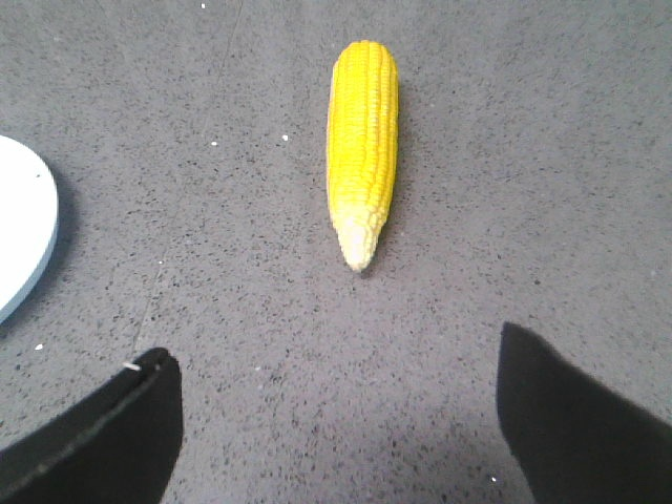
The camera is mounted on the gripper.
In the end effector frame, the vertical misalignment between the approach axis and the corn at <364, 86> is 4.5 centimeters up.
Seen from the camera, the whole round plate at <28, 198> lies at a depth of 34.9 centimeters.
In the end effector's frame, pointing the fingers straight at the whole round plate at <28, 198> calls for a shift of 20.8 centimeters left and 2.6 centimeters down.
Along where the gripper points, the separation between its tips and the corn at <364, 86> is 26.7 centimeters.
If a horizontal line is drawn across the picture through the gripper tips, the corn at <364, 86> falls above it.
